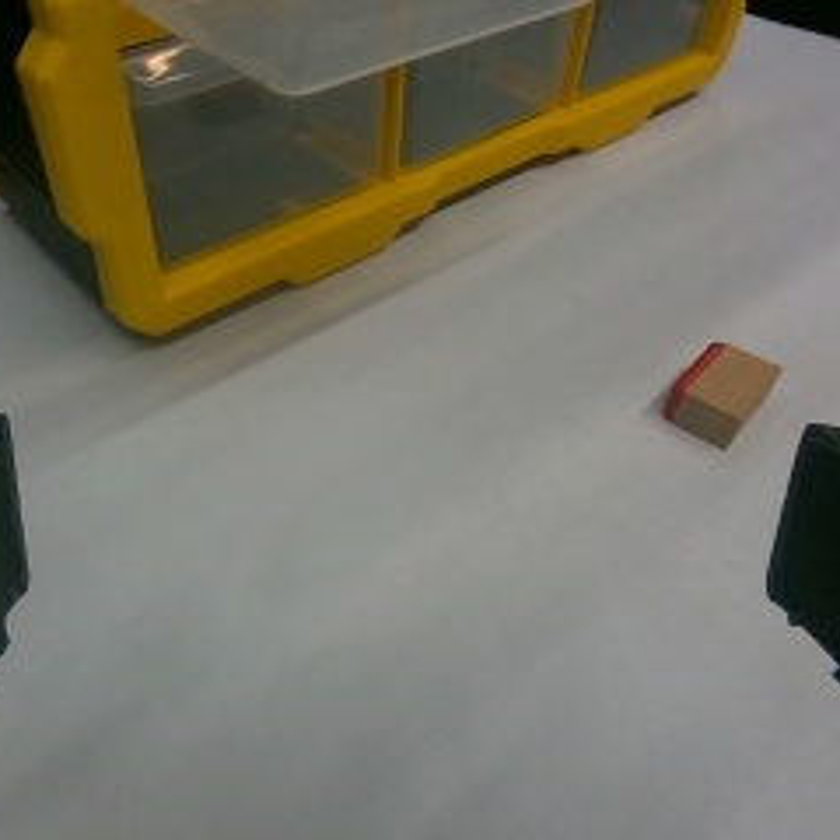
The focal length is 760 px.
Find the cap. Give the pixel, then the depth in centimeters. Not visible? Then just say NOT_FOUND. NOT_FOUND
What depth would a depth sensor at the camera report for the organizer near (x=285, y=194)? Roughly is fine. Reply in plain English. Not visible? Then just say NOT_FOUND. The depth at the organizer near (x=285, y=194) is 30 cm.
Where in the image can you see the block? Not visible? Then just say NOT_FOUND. (x=719, y=390)
